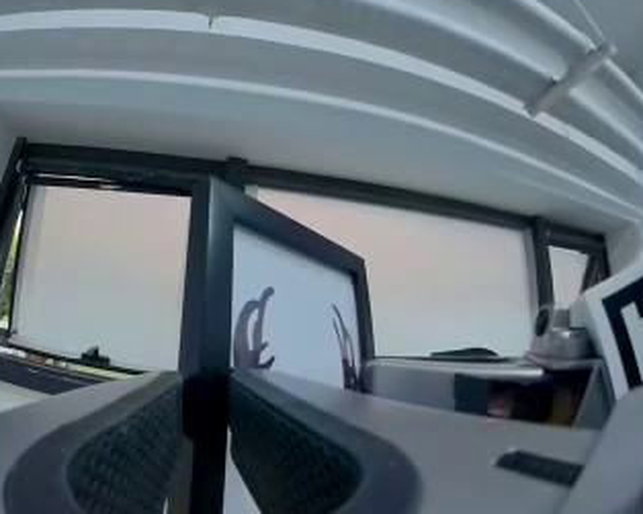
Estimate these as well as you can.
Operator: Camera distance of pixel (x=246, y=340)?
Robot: 12.6 cm.
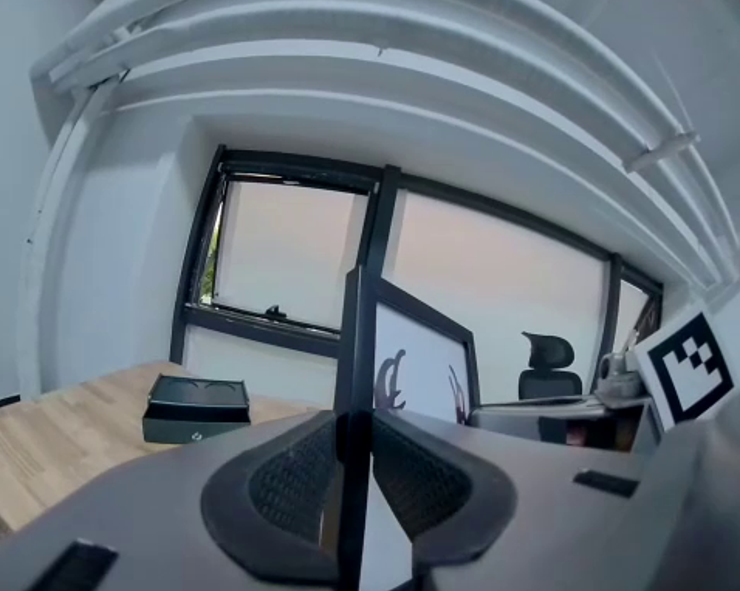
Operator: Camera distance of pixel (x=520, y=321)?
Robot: 122.0 cm.
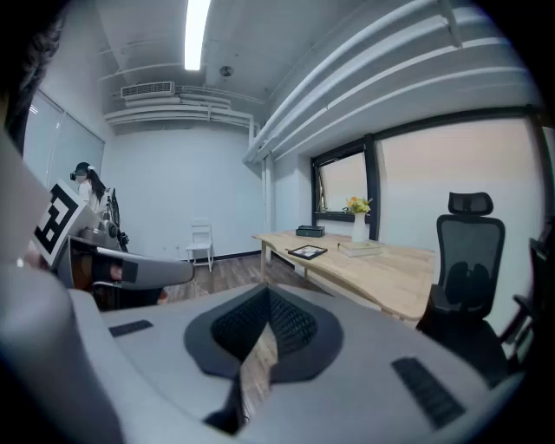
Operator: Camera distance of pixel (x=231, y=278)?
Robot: 182.2 cm.
